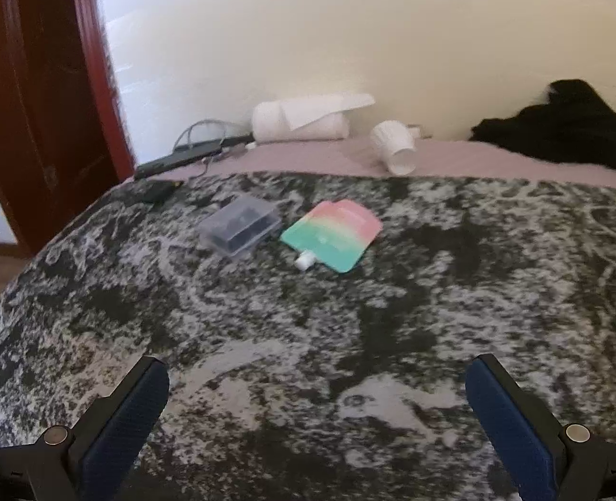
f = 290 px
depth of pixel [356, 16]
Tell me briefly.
Close to 20 in.

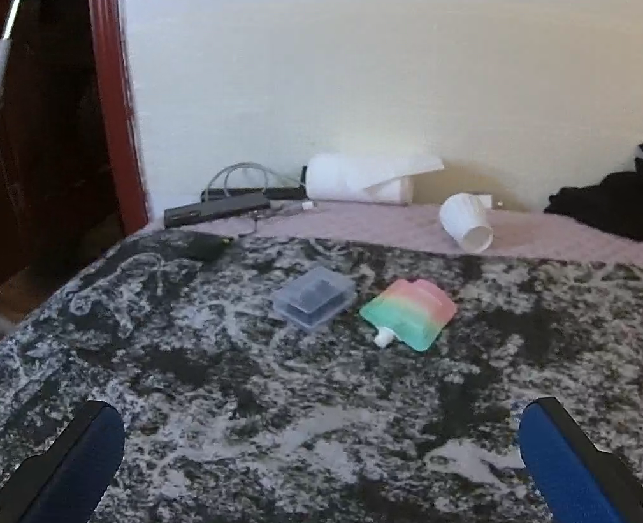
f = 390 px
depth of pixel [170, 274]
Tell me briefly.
Close to 21 in.

